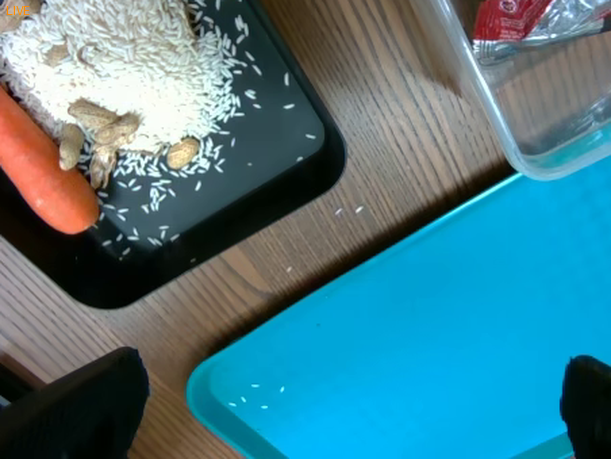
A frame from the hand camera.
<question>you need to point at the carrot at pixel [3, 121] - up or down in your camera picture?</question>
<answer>Up.</answer>
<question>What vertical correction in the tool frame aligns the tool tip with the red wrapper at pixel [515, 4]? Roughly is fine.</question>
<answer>Up: 7 cm.</answer>
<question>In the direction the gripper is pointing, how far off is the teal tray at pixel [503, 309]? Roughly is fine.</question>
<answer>21 cm.</answer>
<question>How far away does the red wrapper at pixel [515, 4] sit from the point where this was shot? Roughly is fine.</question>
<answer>21 cm.</answer>
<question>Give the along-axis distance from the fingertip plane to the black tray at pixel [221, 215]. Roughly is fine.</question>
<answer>19 cm.</answer>
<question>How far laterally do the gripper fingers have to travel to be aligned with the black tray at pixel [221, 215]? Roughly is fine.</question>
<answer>Left: 9 cm.</answer>
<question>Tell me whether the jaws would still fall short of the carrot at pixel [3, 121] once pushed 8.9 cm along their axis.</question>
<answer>Yes.</answer>
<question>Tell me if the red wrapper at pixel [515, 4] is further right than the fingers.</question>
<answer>Yes.</answer>
